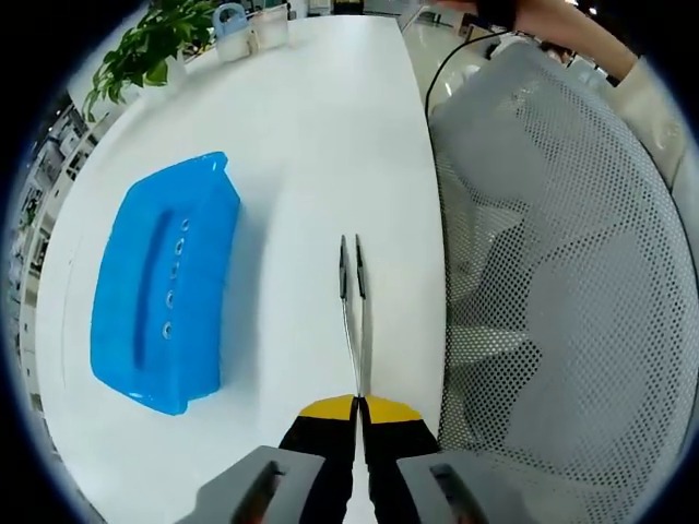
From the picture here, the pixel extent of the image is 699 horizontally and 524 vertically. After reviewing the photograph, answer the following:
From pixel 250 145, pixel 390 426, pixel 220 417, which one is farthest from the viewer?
pixel 250 145

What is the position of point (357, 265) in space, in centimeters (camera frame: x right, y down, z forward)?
(-0.3, -1.1, 15.2)

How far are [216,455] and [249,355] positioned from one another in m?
0.092

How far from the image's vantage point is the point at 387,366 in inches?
5.37

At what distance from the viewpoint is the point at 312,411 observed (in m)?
0.083

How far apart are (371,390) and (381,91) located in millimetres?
337

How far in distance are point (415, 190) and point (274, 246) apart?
11.9 cm

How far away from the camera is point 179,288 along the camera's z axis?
9.1cm

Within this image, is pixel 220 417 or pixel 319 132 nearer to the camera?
pixel 220 417

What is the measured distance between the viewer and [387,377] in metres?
0.134

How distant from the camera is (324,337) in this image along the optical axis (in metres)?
0.140

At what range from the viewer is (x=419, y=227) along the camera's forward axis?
16.5 cm

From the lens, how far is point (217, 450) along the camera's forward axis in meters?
0.111

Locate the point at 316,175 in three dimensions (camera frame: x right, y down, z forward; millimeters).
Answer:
(-39, -90, 176)

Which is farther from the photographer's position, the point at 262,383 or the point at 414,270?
the point at 414,270

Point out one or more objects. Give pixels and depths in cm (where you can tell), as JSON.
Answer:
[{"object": "tweezers", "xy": [344, 286], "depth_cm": 14.8}, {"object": "mesh chair", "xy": [546, 273]}, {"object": "container", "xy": [120, 317]}]

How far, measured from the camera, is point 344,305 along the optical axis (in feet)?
0.479

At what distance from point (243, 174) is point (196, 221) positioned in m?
0.100
